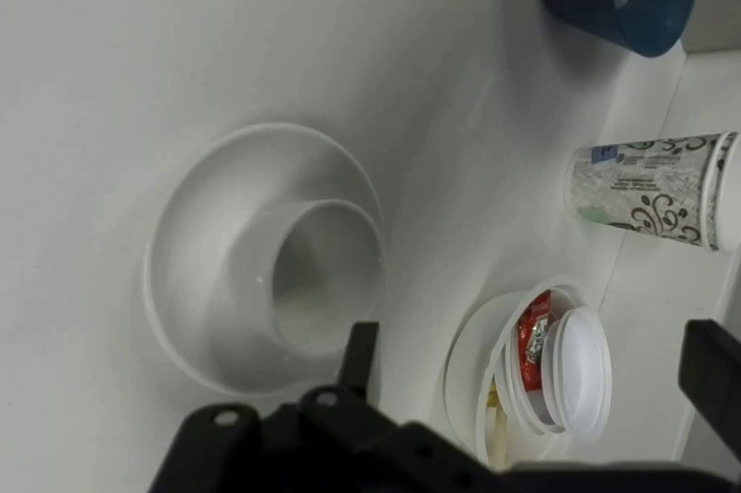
For the pale stick-like handle to be deleted by the crop, which half of the frame should be trimmed off, left or right? right
To set a sponge in the opposite half of the image from the pale stick-like handle, should the robot put it in the left or right half? left
Would the pale stick-like handle need a longer hook than the cup to pull it in to the camera? yes
